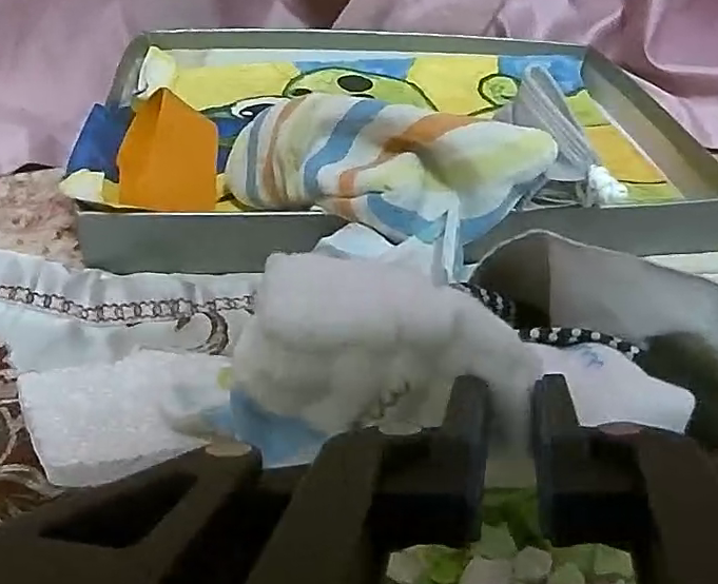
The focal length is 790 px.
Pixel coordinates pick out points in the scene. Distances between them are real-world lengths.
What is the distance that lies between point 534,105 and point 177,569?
0.361 m

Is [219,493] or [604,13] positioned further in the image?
[604,13]

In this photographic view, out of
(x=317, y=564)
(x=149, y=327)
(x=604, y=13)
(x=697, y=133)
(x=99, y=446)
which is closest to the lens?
(x=317, y=564)

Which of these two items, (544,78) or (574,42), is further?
(574,42)

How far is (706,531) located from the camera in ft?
0.238

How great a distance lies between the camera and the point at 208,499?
3.40 inches

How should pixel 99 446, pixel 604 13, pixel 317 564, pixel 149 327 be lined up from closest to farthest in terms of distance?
pixel 317 564 < pixel 99 446 < pixel 149 327 < pixel 604 13

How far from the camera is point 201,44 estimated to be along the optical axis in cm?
56.3

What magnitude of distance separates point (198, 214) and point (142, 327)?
59 mm

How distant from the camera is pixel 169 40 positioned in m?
0.553

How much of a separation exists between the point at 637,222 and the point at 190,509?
349 mm

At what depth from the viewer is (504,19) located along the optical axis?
61.6cm

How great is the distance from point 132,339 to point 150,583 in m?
0.274

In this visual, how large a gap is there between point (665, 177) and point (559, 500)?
1.429ft

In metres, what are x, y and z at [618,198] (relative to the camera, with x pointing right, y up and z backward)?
(0.120, 0.043, -0.353)

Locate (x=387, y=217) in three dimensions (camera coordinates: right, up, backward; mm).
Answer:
(12, 31, -329)

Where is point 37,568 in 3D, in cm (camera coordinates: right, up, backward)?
(-3.3, -2.8, -7.1)

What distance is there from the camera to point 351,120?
35.0 cm

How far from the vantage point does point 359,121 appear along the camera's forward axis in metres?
0.348

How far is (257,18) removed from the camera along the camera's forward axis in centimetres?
62.4

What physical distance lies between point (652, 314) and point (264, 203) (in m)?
0.237

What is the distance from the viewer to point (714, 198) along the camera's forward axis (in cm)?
39.5

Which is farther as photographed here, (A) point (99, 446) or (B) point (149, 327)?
(B) point (149, 327)
